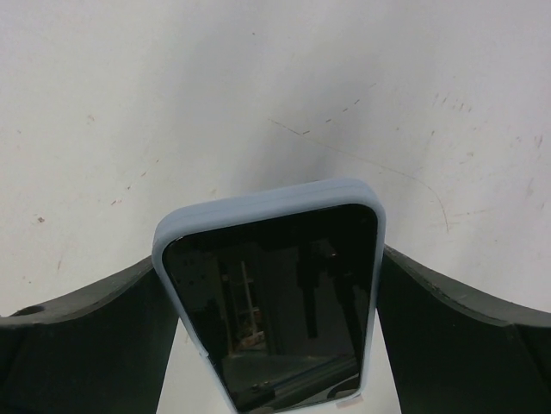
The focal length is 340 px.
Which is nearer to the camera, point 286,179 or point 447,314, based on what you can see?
point 447,314

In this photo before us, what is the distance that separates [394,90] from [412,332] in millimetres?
212

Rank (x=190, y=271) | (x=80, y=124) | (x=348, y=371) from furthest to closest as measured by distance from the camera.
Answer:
1. (x=80, y=124)
2. (x=348, y=371)
3. (x=190, y=271)

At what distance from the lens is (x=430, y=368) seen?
8.9cm

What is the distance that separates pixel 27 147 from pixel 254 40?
0.189 metres

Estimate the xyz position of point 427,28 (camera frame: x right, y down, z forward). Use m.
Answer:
(0.115, -0.141, 0.259)

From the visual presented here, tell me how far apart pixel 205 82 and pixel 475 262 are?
25.7 cm

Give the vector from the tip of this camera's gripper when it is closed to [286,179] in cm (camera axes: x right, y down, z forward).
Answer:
(0.6, -4.0, 11.1)

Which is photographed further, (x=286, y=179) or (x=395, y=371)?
(x=286, y=179)

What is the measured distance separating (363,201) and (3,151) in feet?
0.914

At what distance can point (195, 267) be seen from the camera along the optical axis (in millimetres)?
111

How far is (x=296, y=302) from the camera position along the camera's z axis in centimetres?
13.1

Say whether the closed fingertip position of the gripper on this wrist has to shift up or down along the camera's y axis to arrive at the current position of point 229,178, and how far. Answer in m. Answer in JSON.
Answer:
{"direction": "up", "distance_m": 0.040}

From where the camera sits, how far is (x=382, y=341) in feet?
0.893

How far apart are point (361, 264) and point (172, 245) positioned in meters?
0.066

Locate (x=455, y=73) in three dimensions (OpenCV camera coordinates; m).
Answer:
(0.138, -0.106, 0.262)

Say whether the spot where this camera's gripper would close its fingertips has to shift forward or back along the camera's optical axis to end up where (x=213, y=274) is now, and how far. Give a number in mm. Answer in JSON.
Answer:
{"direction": "back", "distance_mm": 35}

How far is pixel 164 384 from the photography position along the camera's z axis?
0.874 ft

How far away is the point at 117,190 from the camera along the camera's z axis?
256 mm

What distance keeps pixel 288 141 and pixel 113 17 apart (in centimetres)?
16.0

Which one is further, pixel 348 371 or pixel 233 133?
pixel 233 133

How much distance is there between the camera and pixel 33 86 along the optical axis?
0.816 feet

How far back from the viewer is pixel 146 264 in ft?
0.370

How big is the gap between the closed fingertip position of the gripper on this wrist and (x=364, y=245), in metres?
0.045

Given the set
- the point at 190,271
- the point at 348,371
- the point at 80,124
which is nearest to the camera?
the point at 190,271

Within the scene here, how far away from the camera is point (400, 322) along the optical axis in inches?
4.36

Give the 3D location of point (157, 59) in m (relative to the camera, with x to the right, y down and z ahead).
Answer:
(-0.092, -0.113, 0.251)
